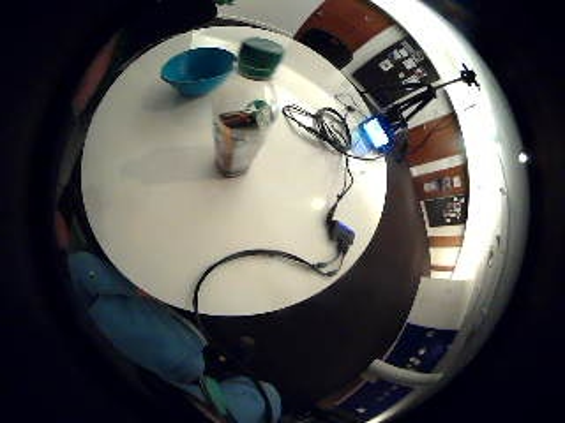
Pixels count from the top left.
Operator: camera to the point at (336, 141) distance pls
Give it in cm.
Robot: 36.7 centimeters.
